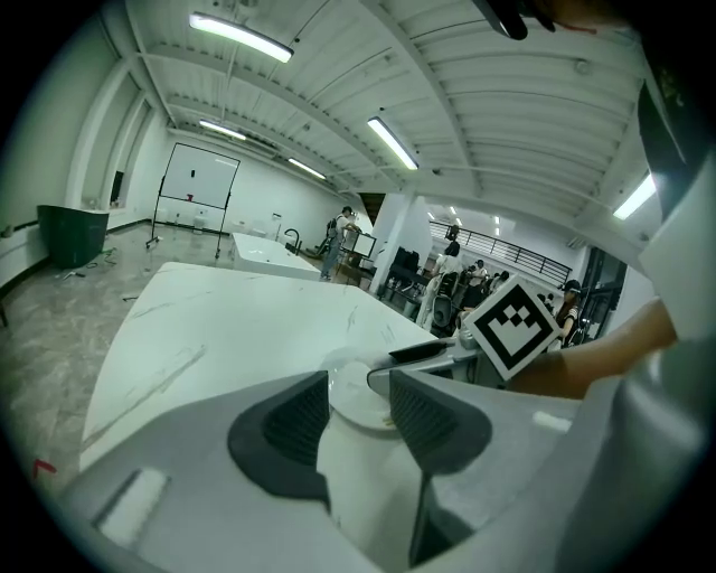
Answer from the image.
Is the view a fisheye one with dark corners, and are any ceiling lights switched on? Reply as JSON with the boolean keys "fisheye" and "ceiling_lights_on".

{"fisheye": true, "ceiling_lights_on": true}

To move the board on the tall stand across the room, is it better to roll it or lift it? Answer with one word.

Roll

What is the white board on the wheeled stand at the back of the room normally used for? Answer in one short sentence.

It is normally used for writing or drawing on with markers.

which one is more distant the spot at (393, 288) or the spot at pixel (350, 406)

The spot at (393, 288) is the more distant one.

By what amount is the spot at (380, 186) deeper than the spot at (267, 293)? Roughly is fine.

12 feet behind.

